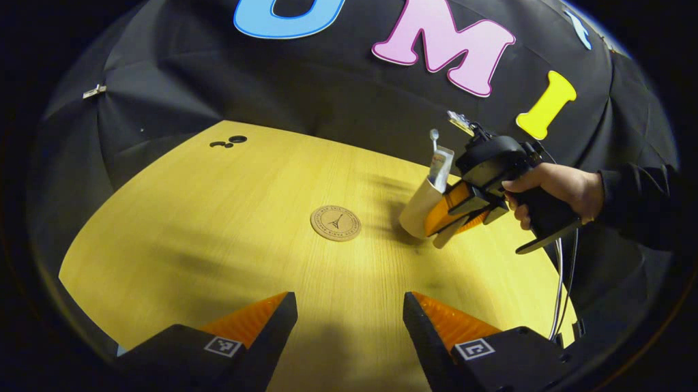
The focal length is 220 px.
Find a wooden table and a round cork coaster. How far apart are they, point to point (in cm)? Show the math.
Wooden table: at (204, 236), depth ≈ 27.0 cm
Round cork coaster: at (336, 223), depth ≈ 37.8 cm
Difference across the image ≈ 19.5 cm
Depth difference = 37.8 - 27.0 = 10.8 cm
Distance = sqrt(difference across the image^2 + depth difference^2) = sqrt(19.5^2 + 10.8^2) = 22.3 cm
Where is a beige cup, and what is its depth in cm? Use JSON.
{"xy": [417, 208], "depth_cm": 34.4}
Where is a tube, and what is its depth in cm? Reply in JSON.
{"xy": [441, 167], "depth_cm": 31.7}
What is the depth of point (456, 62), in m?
0.415
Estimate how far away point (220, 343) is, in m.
0.063
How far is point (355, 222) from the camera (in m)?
0.392
